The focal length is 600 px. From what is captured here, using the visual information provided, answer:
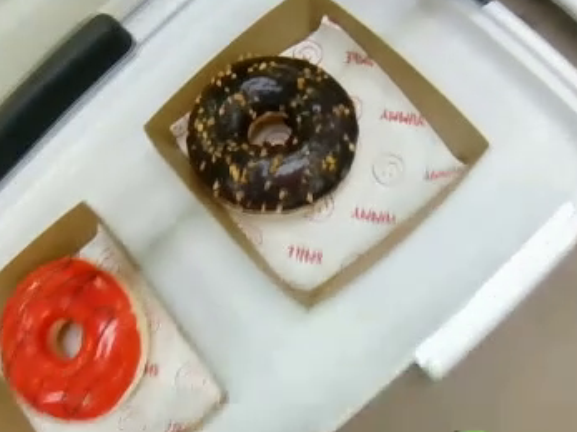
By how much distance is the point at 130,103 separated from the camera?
366 mm

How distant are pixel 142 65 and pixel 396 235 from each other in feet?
0.629

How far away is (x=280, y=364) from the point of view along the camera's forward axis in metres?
0.315

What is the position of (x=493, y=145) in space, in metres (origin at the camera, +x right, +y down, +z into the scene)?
(0.114, -0.041, 0.322)

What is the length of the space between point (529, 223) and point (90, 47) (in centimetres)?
25.0

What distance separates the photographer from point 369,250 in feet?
1.041

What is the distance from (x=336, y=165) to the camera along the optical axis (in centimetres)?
31.3

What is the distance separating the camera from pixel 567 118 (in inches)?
12.24

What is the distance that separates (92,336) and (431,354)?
17.5cm

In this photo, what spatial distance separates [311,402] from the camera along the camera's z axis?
30.8cm

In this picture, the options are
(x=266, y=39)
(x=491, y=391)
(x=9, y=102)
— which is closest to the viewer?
(x=9, y=102)

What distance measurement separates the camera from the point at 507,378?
0.307 meters

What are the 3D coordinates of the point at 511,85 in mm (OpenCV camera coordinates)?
(127, -76, 323)

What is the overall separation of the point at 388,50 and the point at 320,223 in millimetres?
102

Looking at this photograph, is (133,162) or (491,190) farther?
(133,162)

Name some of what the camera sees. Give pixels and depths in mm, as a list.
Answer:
- chocolate donut (271, 132): 326 mm
- red-glazed donut (69, 338): 317 mm

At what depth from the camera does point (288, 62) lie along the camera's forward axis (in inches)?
12.77

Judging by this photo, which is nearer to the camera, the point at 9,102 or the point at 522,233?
the point at 9,102
